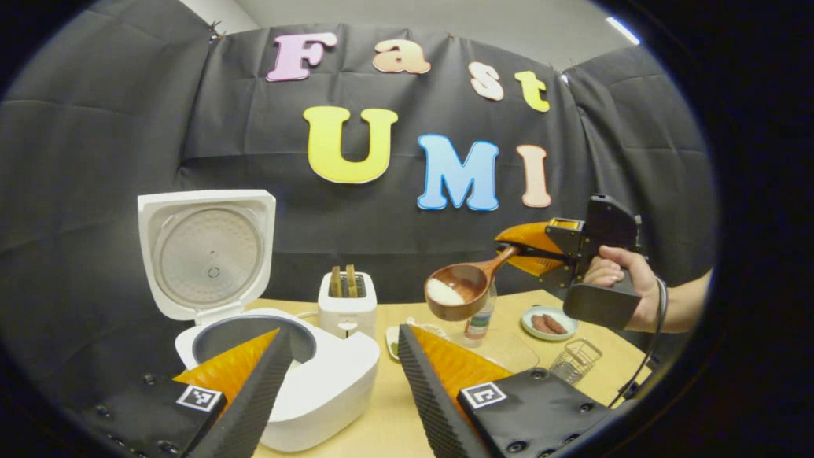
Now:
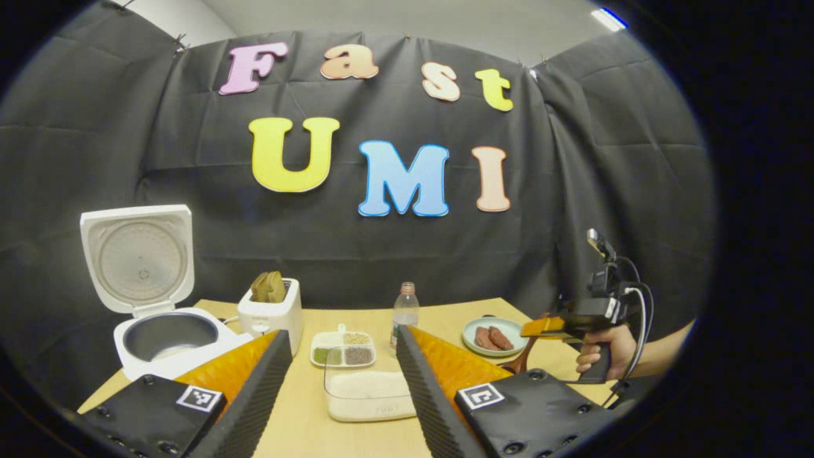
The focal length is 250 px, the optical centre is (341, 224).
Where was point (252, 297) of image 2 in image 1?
[330, 292]
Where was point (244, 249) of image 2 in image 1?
[299, 242]
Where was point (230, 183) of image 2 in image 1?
[282, 173]
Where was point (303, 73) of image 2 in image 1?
[356, 64]
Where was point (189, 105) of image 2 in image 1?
[233, 90]
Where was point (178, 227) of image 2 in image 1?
[259, 214]
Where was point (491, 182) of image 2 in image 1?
[534, 179]
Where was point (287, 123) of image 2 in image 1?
[345, 113]
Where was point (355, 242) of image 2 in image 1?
[414, 236]
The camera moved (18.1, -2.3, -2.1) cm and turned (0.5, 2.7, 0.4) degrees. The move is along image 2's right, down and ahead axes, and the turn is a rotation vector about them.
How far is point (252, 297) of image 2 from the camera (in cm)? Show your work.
In image 1: (330, 292)
Lens distortion: too large to triangulate
Estimated depth ≈ 62.8 cm
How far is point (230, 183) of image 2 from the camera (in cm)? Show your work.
In image 1: (282, 173)
Lens distortion: too large to triangulate
Estimated depth ≈ 90.8 cm
